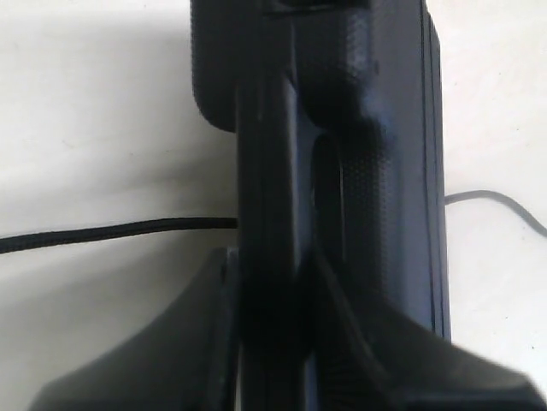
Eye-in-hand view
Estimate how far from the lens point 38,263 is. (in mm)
approximately 209 mm

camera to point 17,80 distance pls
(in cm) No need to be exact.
approximately 21 cm

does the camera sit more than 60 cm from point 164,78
no

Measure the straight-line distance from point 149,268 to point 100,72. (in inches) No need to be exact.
approximately 4 in

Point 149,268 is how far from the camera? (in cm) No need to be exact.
approximately 23 cm

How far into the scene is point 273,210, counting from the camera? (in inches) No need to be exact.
approximately 4 in

